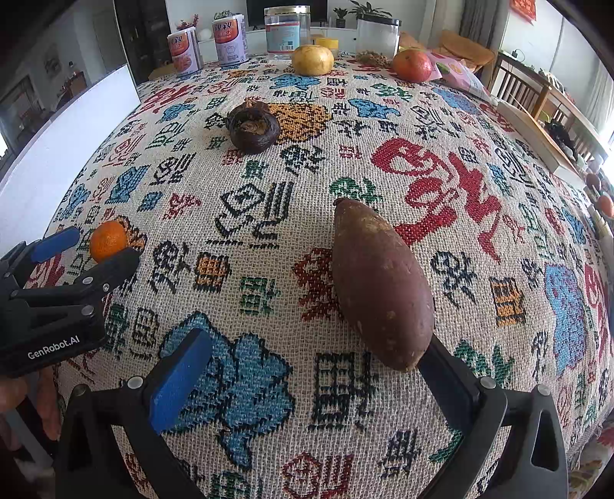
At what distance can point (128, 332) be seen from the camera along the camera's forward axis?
106mm

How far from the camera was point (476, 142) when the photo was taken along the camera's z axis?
0.644ft

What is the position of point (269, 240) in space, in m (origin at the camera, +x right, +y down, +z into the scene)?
(-0.023, -0.014, 0.134)

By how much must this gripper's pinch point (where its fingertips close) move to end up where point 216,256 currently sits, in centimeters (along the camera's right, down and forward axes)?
(-5.6, -4.1, 0.0)

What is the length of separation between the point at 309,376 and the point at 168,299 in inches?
3.47

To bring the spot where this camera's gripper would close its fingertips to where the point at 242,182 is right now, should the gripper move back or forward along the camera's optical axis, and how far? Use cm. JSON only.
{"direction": "forward", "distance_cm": 2.8}

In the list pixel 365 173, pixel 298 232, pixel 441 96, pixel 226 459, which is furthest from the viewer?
pixel 441 96

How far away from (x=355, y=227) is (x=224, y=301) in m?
0.07

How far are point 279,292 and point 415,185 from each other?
125mm

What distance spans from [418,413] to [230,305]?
11.0cm

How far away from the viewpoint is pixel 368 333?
0.09m

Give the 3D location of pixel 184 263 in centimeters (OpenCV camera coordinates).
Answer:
(-7.6, 0.0, 12.7)

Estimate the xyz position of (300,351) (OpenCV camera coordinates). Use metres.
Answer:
(-0.005, 0.041, 0.106)

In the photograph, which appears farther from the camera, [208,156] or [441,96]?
[441,96]

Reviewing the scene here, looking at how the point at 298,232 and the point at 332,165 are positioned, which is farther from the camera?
the point at 332,165

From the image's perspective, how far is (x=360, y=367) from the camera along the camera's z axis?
0.334ft

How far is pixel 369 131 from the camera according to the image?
0.620 feet

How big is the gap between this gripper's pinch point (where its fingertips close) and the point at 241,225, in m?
0.07

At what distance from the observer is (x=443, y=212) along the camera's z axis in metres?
0.15

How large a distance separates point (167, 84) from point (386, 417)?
61.0 cm

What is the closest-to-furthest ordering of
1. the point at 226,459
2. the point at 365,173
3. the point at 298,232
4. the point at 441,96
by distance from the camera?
the point at 226,459
the point at 298,232
the point at 365,173
the point at 441,96

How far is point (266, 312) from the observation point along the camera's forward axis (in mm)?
115

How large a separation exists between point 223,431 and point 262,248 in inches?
3.95

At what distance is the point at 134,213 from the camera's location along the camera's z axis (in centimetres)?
14.9

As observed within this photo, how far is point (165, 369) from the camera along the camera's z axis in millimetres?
68

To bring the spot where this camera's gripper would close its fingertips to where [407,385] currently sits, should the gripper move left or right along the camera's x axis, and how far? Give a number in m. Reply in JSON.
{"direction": "right", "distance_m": 0.046}

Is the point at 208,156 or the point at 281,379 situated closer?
the point at 281,379
